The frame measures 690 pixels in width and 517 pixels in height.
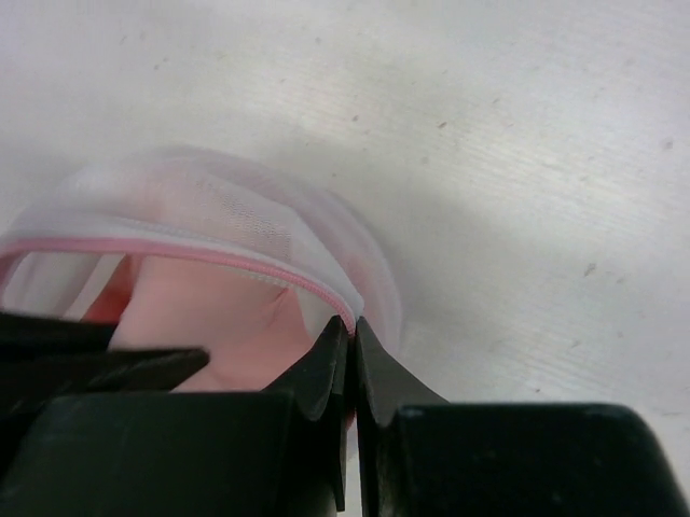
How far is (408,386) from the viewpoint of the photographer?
8.7 cm

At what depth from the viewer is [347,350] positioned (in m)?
0.11

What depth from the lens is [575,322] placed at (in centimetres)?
21.1

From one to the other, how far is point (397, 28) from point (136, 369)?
0.19 meters

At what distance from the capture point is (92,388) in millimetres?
135

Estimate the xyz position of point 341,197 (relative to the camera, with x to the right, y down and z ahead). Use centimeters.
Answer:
(-0.7, -3.6, 22.5)

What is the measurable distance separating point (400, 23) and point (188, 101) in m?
0.12

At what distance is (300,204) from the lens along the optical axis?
0.22 meters

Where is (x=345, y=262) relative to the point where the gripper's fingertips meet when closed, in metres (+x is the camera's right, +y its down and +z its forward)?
(-0.003, -0.019, 0.066)

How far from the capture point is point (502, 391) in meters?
0.22

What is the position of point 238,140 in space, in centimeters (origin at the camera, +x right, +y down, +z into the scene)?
(-6.3, -6.8, 23.2)

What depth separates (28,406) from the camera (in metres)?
0.12

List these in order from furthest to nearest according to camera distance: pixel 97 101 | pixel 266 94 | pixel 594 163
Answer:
pixel 97 101 > pixel 266 94 > pixel 594 163

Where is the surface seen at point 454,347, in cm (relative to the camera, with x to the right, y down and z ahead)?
(5.4, 4.4, 22.6)

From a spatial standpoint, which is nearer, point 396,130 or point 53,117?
point 396,130

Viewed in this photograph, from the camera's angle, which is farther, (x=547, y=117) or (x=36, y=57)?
(x=36, y=57)

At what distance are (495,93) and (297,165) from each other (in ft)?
0.35

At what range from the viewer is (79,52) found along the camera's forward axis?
0.798 feet

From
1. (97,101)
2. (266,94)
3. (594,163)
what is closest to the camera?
(594,163)

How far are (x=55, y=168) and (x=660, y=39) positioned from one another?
0.33 meters

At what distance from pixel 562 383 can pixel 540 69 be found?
15.5 cm

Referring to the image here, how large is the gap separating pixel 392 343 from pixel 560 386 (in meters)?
0.09

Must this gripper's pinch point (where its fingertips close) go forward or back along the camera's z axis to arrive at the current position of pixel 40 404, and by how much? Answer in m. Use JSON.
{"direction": "back", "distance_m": 0.031}

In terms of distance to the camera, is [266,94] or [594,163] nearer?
[594,163]

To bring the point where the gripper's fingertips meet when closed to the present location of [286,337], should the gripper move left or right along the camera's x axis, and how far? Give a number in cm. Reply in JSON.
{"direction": "left", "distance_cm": 3.4}

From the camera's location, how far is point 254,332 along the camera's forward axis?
0.23m

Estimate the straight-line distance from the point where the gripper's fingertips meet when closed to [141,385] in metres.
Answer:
0.08
